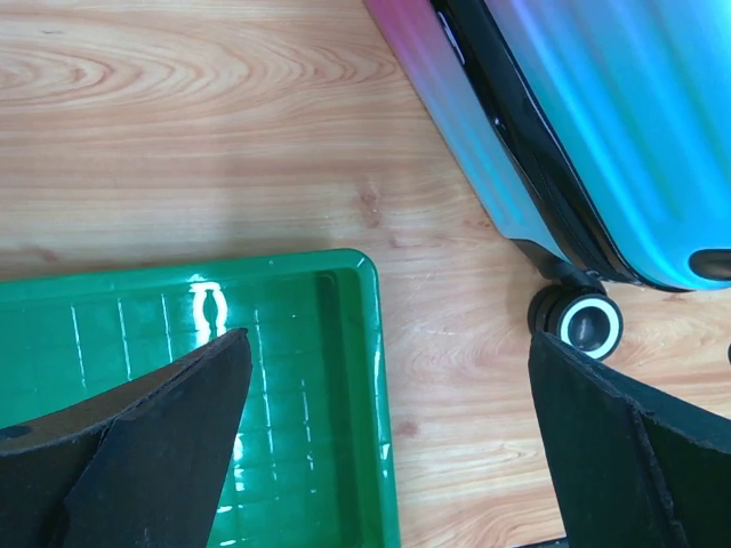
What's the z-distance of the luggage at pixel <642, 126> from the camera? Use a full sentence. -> The luggage at pixel <642, 126> has a depth from the camera of 0.189 metres.
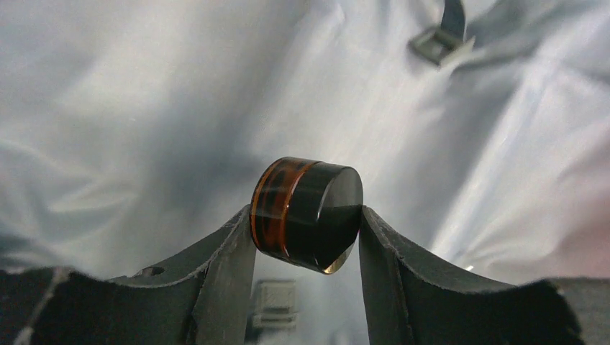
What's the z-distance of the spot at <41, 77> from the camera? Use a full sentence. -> The spot at <41, 77> has a depth from the camera of 0.160 metres.
